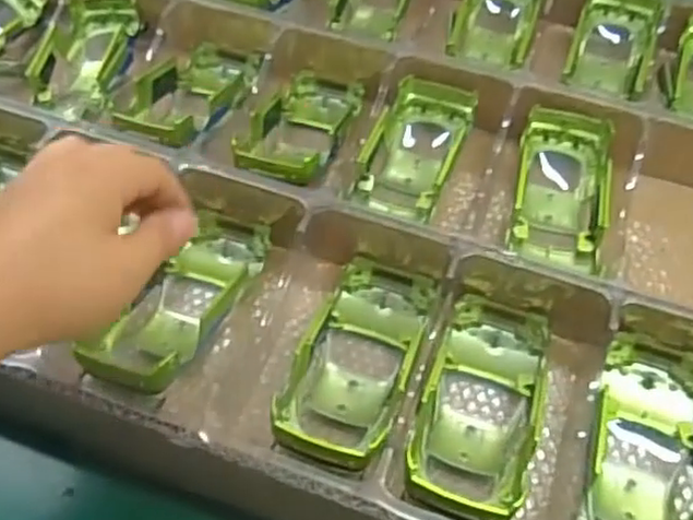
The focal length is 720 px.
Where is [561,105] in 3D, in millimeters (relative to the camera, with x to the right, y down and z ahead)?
(135, -97, 469)

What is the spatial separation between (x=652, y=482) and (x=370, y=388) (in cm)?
13.9

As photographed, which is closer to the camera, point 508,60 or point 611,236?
point 611,236

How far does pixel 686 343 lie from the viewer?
0.374m

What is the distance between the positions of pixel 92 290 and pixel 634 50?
44.6cm

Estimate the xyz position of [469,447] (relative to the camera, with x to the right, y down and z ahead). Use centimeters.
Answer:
(5.9, 9.1, 34.6)

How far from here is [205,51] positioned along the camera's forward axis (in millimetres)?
525

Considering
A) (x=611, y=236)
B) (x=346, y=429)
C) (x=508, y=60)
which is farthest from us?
(x=508, y=60)

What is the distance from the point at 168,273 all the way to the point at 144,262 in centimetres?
11.6

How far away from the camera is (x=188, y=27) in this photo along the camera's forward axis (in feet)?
1.700

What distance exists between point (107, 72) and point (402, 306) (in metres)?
0.248

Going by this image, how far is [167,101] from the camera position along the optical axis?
49.9 cm

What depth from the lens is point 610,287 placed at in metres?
0.367

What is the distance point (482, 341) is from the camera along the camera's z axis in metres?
0.394

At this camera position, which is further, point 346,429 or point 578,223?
point 578,223

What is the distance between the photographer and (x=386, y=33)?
1.750 ft

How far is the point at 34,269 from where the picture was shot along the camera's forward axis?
0.824 ft

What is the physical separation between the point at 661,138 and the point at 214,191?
0.290m

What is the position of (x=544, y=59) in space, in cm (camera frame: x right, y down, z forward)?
(15.6, -15.8, 59.3)

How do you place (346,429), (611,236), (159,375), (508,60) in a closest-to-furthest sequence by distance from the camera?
(159,375)
(346,429)
(611,236)
(508,60)

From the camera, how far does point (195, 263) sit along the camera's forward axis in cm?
40.8

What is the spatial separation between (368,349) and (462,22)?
279 millimetres

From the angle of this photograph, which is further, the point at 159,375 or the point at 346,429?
the point at 346,429
